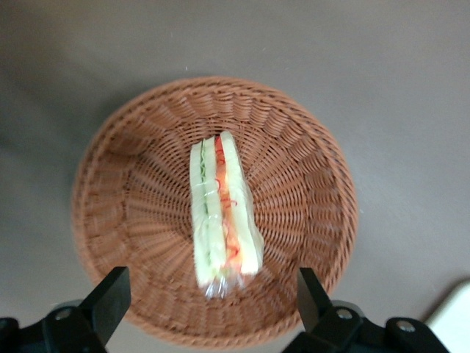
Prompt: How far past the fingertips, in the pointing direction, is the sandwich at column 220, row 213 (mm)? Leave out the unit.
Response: 82

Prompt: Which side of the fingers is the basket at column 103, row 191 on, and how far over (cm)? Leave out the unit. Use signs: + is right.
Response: -13.0

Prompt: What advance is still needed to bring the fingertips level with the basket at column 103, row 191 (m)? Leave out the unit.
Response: 0.146

